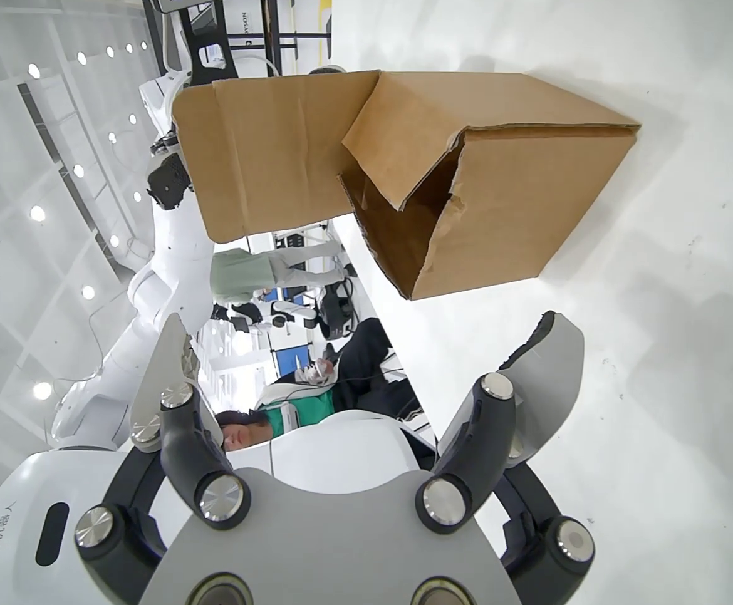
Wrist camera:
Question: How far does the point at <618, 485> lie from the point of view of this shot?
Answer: 0.148 m

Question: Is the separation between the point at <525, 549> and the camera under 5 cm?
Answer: No

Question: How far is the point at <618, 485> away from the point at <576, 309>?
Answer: 0.087 m

